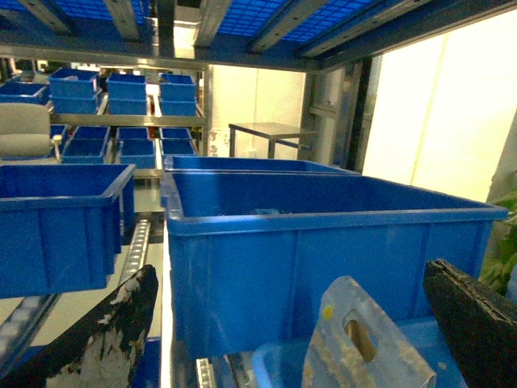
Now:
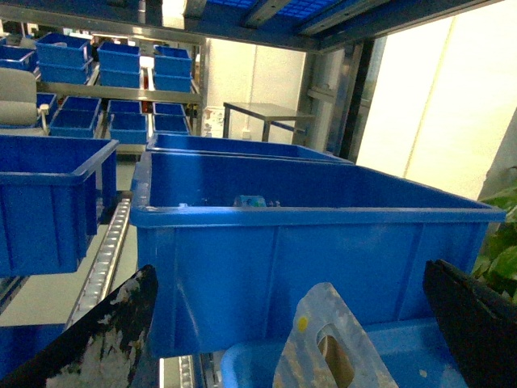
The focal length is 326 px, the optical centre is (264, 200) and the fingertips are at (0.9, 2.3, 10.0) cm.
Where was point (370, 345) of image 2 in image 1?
[390, 321]
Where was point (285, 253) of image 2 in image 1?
[306, 256]
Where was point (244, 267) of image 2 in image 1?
[269, 270]
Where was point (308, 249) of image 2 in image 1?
[327, 251]
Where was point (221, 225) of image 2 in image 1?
[249, 231]
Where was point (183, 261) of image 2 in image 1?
[216, 266]
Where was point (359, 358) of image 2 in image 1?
[381, 333]
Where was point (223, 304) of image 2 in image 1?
[251, 306]
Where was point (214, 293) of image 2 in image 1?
[243, 296]
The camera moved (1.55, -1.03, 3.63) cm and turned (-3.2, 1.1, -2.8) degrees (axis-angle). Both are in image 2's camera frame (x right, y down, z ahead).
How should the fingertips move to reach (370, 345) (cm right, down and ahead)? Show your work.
Same point in image 1: (390, 321)
Lens distortion: small
Without the rotation = (390, 321) rotated by (3.2, -1.1, 2.8) degrees = (375, 306)
Shift in y = 306 - 345 = -39 px
Pixels from centre = 306 - 200 = 106 px
Depth = (focal length · move down - pixels from centre · move ahead) / shift = (326 · (-1.03) - 106 · 3.63) / (-39) = (-335.78 - 384.78) / (-39) = -720.56 / (-39) = 18.5 cm
Right of the camera ≈ 6.1 cm
Down from the camera ≈ 8.4 cm
Offset = (right, down, depth) - fingertips = (6.1, 8.4, 18.5) - (0.9, 2.3, 10.0) = (5.2, 6.1, 8.5) cm
Between the fingers? no
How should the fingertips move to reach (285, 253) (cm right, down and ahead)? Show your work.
Same point in image 1: (306, 256)
Lens distortion: small
Without the rotation = (306, 256) rotated by (3.2, -1.1, 2.8) degrees = (297, 239)
Shift in y = 239 - 253 = -14 px
Pixels from centre = 239 - 200 = 39 px
Depth = (focal length · move down - pixels from centre · move ahead) / shift = (326 · (-1.03) - 39 · 3.63) / (-14) = (-335.78 - 141.57) / (-14) = -477.35 / (-14) = 34.1 cm
Right of the camera = (x - centre x) · depth / focal length = (285 - 264) · 34.1 / 326 = 2.2 cm
Down from the camera = (y - centre y) · depth / focal length = (253 - 200) · 34.1 / 326 = 5.5 cm
Offset = (right, down, depth) - fingertips = (2.2, 5.5, 34.1) - (0.9, 2.3, 10.0) = (1.3, 3.2, 24.1) cm
Between the fingers? no
